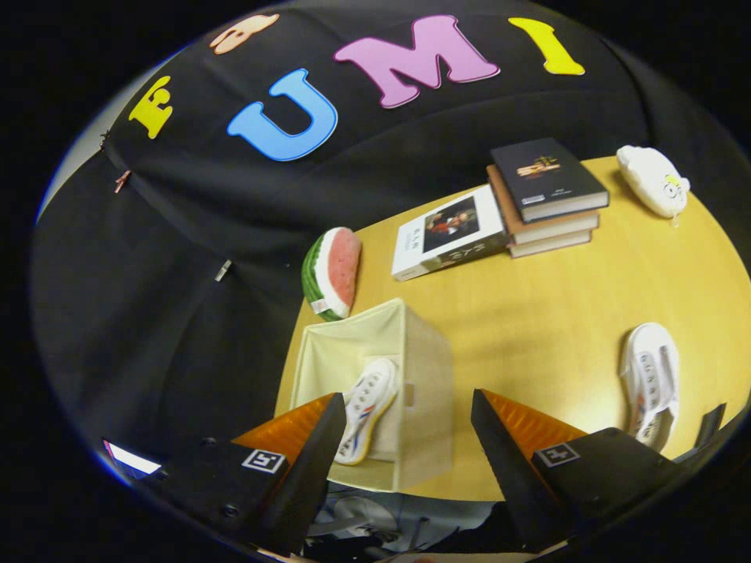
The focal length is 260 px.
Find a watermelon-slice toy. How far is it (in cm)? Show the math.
Position in the image: (333, 272)
Opposite edges: (302, 269), (357, 277)
Size in the image = √((357 − 302)² + (277 − 269)²) = 56 px
True size ≈ 13.9 cm
Distance = focal length × true size / size in the image = 260 × 13.9 / 56 = 64.5 cm
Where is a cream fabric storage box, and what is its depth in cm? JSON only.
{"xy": [413, 355], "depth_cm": 31.0}
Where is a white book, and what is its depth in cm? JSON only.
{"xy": [449, 233], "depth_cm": 52.0}
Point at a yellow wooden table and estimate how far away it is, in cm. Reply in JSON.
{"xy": [543, 315], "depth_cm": 39.0}
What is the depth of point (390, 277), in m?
0.636
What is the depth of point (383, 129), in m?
0.580
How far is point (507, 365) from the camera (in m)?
0.383
